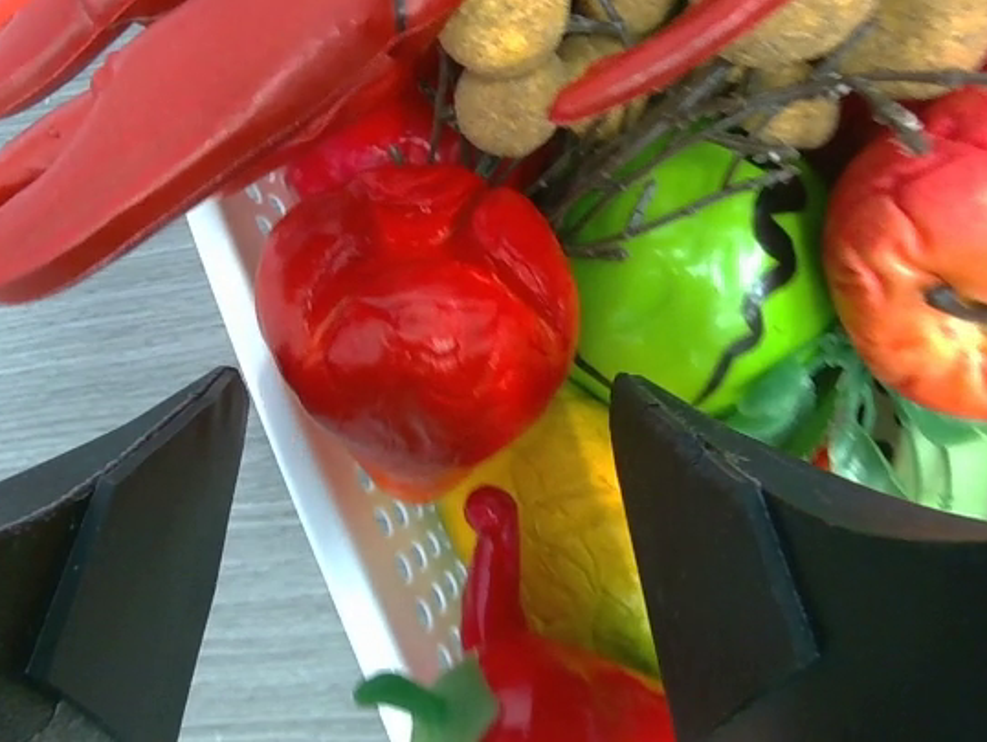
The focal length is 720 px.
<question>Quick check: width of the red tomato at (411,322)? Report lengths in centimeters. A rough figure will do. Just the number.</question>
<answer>5</answer>
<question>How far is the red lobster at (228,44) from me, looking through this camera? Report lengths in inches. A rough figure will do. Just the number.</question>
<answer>4</answer>
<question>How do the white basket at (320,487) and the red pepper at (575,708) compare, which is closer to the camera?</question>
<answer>red pepper</answer>
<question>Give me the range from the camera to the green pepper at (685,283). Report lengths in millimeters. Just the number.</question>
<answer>155</answer>
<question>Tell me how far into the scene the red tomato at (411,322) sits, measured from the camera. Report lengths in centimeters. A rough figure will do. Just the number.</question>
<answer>11</answer>
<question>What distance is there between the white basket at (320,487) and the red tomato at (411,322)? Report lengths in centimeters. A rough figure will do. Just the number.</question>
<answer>6</answer>
